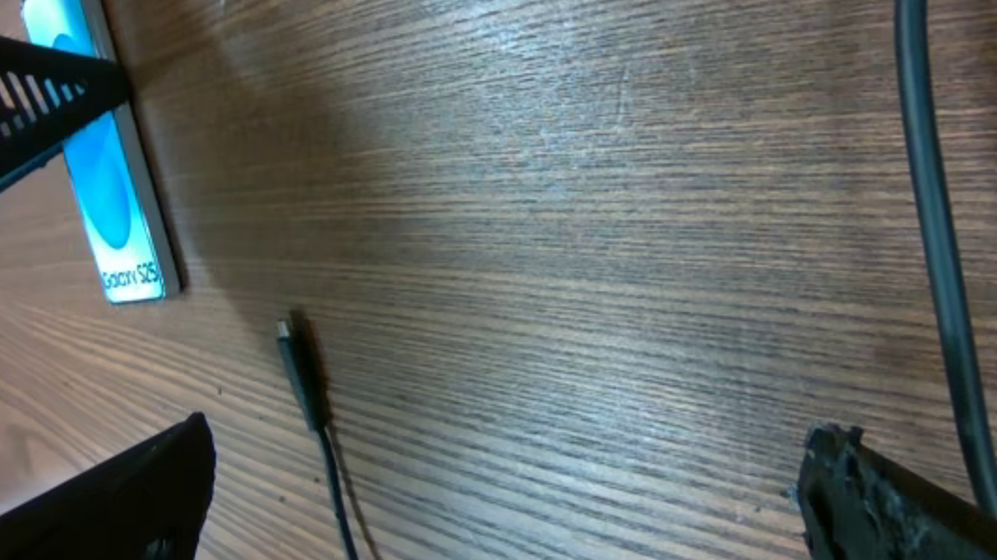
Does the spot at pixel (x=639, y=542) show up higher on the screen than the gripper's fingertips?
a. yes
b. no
b.

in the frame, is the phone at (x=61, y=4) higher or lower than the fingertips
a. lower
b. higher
b.

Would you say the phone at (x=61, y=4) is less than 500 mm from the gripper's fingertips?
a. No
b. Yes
b.

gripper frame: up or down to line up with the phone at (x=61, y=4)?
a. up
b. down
a.

